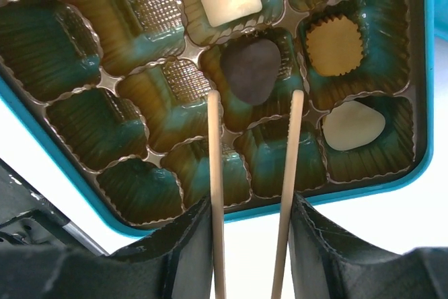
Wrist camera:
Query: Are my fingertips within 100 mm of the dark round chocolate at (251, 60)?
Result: yep
